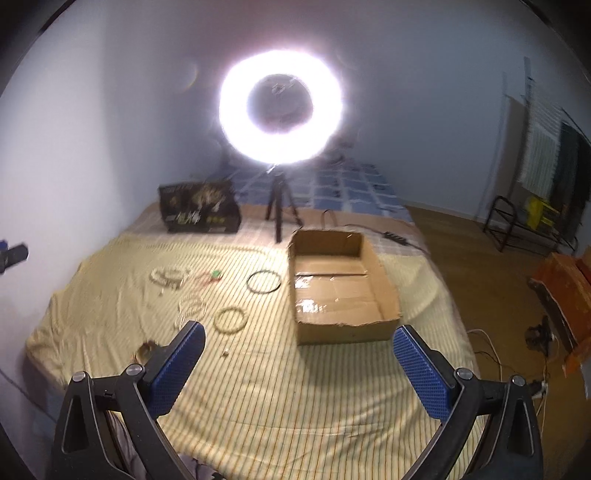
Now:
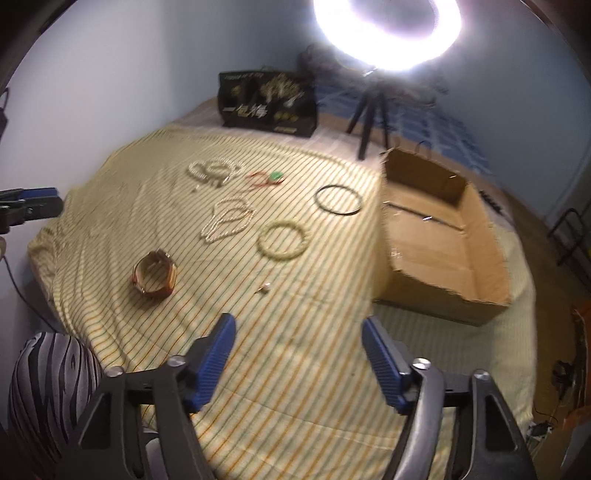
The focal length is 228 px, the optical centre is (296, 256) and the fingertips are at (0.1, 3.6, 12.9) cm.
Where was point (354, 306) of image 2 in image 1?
[285, 351]
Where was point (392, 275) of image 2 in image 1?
[298, 326]
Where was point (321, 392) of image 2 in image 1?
[277, 407]
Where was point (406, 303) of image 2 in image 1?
[319, 340]
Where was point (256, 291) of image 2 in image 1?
[220, 355]
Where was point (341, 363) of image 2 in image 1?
[285, 386]
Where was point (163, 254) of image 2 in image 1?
[153, 343]
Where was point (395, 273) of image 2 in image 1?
[299, 324]
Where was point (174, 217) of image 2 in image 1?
[152, 316]
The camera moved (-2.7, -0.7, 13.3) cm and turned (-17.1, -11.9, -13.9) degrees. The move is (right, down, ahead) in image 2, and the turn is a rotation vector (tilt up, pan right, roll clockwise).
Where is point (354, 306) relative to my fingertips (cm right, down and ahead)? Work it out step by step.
In image 1: (285, 351)
Lens distortion: too large to triangulate
Estimated depth ~ 22.7 cm
Right of the camera ~ 6.0 cm
Down from the camera ~ 5.2 cm
From the fingertips = (right, down, depth) - fingertips = (6.0, 5.2, 22.7) - (0.1, 3.6, 12.9) = (5.9, 1.6, 9.8) cm
Between the fingers? no
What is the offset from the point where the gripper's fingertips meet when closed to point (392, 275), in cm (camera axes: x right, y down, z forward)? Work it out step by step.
In image 1: (298, 326)
Lens distortion: too large to triangulate
Estimated depth ~ 18.3 cm
Right of the camera ~ 8.1 cm
Down from the camera ~ 1.6 cm
From the fingertips = (right, down, depth) - fingertips = (8.1, 1.6, 18.3) - (0.1, 3.6, 12.9) = (8.0, -2.0, 5.4) cm
Between the fingers? no
